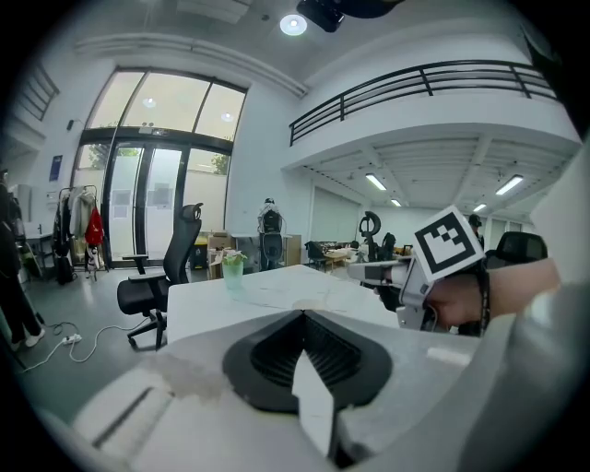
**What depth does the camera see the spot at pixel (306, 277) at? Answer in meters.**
0.7

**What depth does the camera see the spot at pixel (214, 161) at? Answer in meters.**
2.5

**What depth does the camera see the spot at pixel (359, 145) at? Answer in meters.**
1.9

